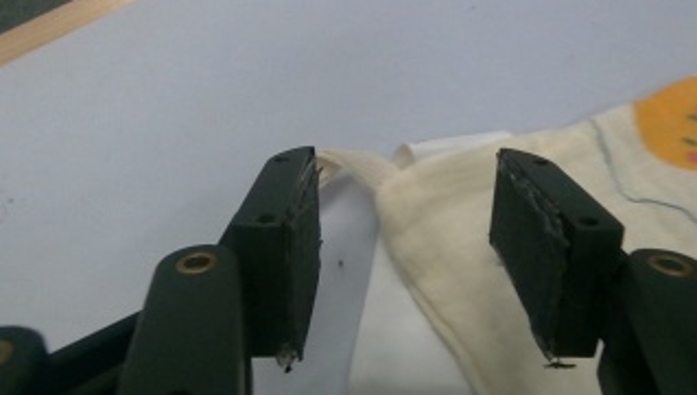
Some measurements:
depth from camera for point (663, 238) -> 12.4 centimetres
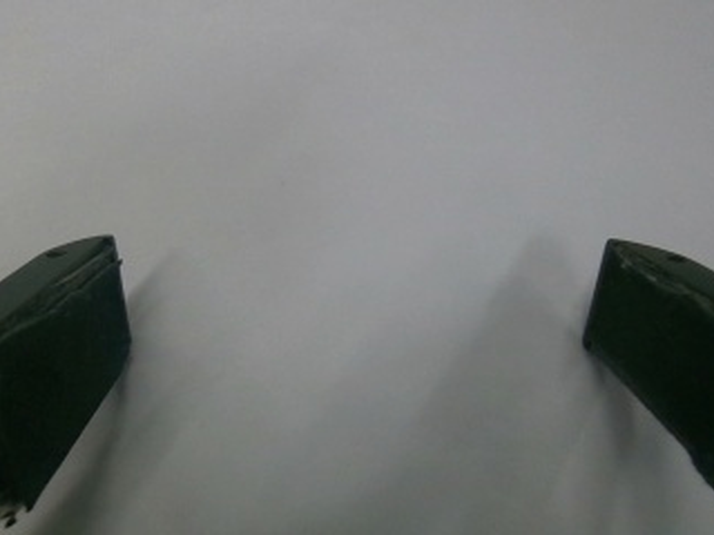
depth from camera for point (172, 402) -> 9.7 centimetres
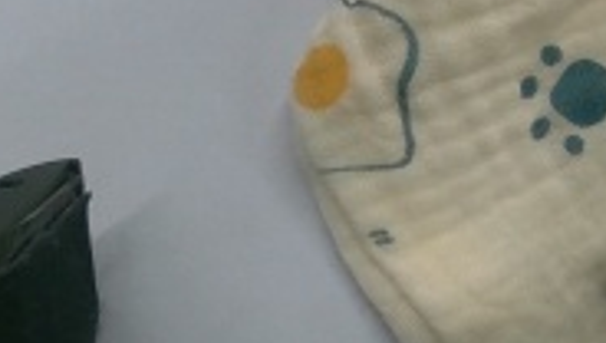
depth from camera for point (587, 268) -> 9.6 centimetres
